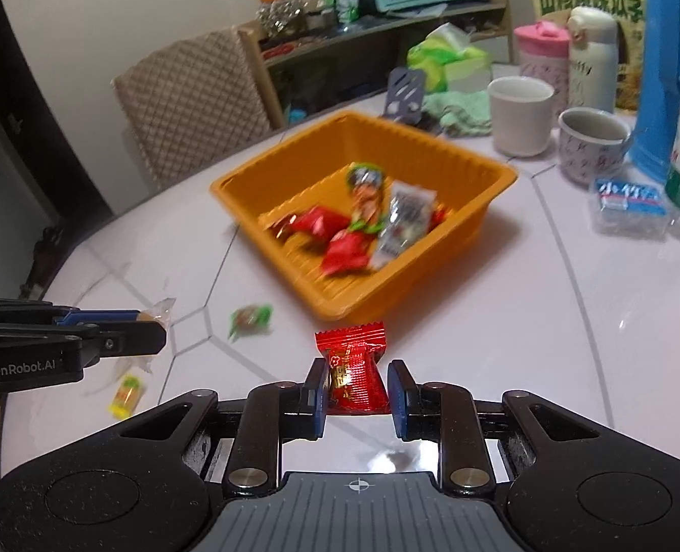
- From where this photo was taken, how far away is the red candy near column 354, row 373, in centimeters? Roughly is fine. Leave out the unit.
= 14
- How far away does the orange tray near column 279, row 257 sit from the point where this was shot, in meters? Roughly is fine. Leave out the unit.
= 0.30
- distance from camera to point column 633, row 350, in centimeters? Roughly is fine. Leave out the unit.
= 23
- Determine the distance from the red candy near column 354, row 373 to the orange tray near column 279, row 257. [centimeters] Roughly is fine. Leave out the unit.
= 18
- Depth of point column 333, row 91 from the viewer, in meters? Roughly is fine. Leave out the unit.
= 1.33
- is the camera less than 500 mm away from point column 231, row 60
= No.
